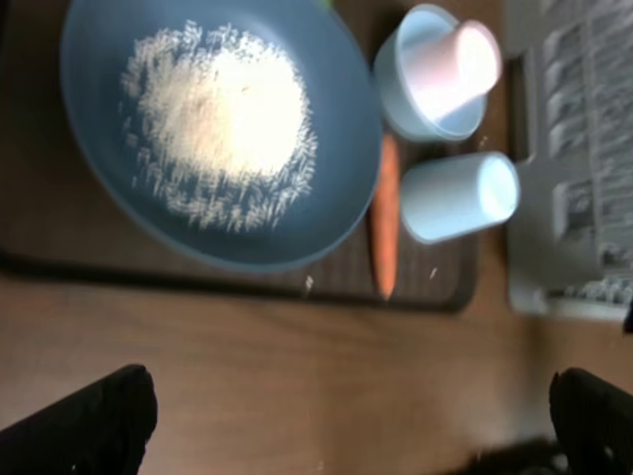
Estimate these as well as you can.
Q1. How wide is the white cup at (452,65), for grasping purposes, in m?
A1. About 0.056 meters across.

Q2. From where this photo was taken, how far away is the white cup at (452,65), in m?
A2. Roughly 0.343 meters.

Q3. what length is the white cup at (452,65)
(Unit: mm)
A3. Around 83 millimeters long.

